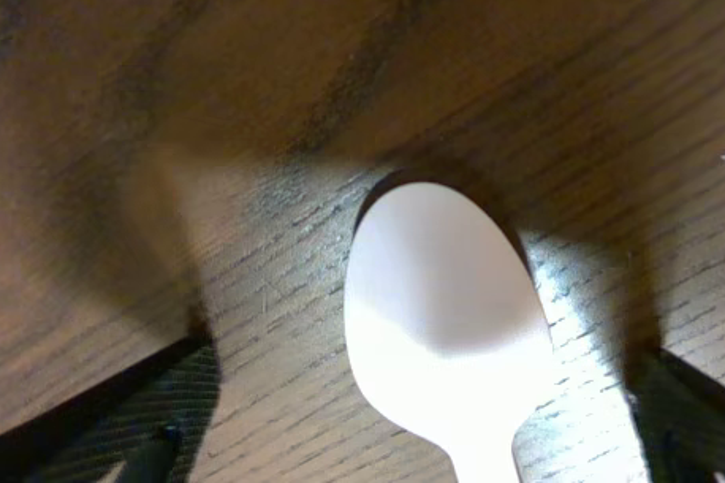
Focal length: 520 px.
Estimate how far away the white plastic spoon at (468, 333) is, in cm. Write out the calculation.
Real span ≈ 3.5 cm
Edges: (345, 333), (548, 333)
Span in the image = 548 − 345 = 203 px
Depth = focal length × real span ÷ span in the image = 520 × 3.5 ÷ 203 = 9.0 cm
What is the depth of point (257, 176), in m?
0.079
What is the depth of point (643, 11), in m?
0.067
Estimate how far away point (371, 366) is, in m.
0.092
